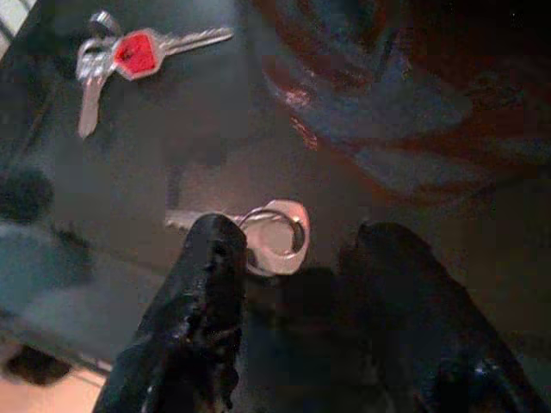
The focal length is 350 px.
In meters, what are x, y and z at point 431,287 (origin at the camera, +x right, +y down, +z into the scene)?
(0.031, 0.017, 0.069)

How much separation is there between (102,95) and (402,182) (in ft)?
0.41

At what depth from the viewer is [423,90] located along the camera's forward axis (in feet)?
0.40

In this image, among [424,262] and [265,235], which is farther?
[265,235]

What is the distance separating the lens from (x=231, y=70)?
0.14 m

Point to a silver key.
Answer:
[274, 237]

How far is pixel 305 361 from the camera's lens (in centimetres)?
10.4

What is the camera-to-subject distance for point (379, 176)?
12.0 cm

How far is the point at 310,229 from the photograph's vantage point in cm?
11.8

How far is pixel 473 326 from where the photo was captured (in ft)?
0.20

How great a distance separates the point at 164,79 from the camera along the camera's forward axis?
143 millimetres

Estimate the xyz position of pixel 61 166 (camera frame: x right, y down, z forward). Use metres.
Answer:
(-0.086, -0.014, 0.141)

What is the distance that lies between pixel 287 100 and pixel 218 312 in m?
0.09

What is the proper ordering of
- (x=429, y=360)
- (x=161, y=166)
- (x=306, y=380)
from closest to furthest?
(x=429, y=360), (x=306, y=380), (x=161, y=166)

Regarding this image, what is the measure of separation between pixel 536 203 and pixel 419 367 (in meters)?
0.08

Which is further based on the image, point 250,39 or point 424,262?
point 250,39

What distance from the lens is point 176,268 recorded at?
0.07m

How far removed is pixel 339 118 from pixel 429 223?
0.05 meters
